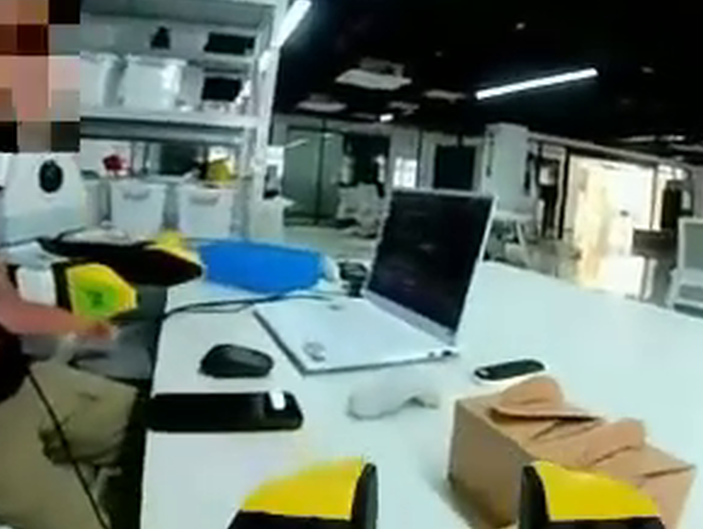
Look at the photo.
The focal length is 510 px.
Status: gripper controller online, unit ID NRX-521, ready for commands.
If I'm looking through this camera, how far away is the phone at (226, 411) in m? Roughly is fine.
0.5 meters
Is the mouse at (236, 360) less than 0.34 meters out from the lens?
No
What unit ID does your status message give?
The unit ID is NRX-521.
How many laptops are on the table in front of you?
There is one laptop on the table.
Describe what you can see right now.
I see a white table in a large indoor workspace with a laptop, a black mouse, a brown box and a blue object on it, a person seated at the left, shelves behind, and yellow and black gripper tips at the bottom.
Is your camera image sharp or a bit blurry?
The image is a bit blurry, with soft detail throughout.
